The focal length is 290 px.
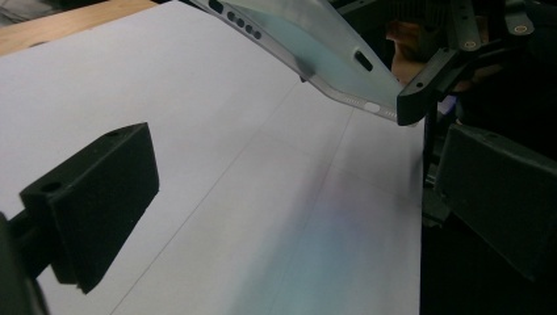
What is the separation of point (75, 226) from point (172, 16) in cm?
53.1

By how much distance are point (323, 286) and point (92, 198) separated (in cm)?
20.3

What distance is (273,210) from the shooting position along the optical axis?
0.265 m

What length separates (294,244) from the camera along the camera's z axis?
0.803 feet

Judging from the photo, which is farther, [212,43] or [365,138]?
[212,43]

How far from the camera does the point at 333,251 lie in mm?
249

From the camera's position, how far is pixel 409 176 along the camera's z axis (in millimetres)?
345

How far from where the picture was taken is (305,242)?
0.249 m

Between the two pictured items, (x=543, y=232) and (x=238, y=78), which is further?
(x=238, y=78)

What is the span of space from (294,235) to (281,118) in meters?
0.163

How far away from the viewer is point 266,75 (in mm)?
428

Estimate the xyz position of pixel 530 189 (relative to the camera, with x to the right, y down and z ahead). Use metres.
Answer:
(0.056, 0.007, 0.063)

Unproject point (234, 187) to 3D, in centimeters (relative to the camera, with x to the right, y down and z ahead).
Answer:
(-4.2, 2.8, 27.2)

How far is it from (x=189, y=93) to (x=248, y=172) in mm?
142

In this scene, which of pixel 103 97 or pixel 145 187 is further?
pixel 103 97

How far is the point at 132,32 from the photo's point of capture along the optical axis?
42.9cm

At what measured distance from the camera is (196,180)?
10.53 inches
